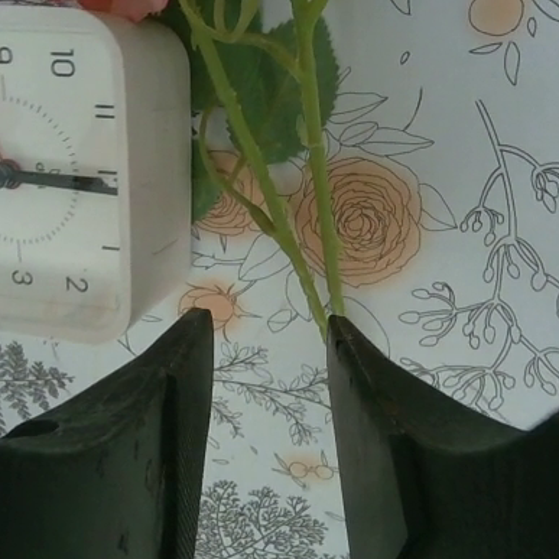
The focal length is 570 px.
Q: If this image were shown on a transparent display and viewed from its front, is the white clock at [9, 179] to the left or right of the single flower at [276, 107]?
A: Left
Q: Facing the camera, which way do I nudge the single flower at [276, 107] so it gets nearer the white clock at [9, 179], my left or right?
A: Right
